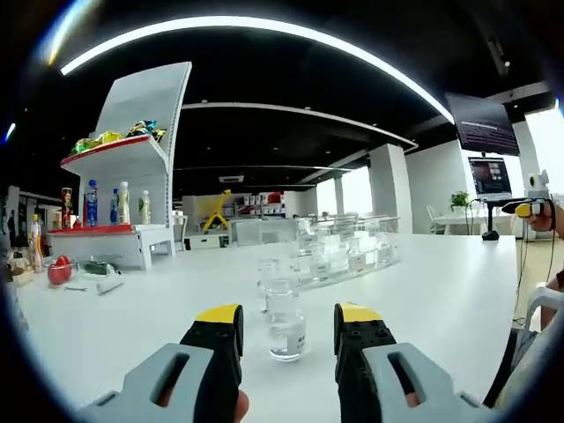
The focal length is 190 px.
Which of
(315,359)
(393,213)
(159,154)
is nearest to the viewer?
(315,359)

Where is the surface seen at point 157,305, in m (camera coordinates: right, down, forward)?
(-0.265, 0.185, 0.276)

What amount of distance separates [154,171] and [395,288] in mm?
1111

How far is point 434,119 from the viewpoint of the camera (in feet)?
9.090

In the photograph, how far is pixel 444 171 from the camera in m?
3.547

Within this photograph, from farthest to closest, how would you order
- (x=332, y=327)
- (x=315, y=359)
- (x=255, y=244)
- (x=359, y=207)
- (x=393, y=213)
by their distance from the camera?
(x=359, y=207)
(x=393, y=213)
(x=255, y=244)
(x=332, y=327)
(x=315, y=359)

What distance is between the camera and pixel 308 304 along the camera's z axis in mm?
309

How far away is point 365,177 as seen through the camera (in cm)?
532.5

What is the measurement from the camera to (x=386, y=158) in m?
4.062

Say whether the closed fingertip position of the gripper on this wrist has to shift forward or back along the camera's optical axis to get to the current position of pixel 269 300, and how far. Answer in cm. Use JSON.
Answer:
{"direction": "forward", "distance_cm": 4.8}

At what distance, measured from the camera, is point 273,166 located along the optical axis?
5443mm

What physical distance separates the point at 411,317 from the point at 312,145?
460.3 cm

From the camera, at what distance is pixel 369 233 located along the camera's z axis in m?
0.509

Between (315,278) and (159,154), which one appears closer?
(315,278)

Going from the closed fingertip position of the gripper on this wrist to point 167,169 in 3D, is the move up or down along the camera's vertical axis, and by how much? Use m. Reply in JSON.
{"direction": "up", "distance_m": 0.292}

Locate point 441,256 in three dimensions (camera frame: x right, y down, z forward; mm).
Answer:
(483, 134, 428)

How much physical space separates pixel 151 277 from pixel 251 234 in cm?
78.4

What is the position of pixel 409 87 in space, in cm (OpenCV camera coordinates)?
(170.0, -177.1, 172.9)

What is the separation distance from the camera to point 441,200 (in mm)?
3738

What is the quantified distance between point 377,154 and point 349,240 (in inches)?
186.49

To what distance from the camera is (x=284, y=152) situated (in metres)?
4.656

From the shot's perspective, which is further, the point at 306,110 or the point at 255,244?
the point at 306,110

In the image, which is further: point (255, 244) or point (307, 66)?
point (307, 66)

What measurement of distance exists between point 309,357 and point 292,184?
590.4cm

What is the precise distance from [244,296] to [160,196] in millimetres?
785

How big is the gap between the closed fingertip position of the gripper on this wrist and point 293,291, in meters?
0.053

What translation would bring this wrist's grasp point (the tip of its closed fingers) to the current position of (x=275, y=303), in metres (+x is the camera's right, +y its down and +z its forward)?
(-0.010, 0.037, 0.044)
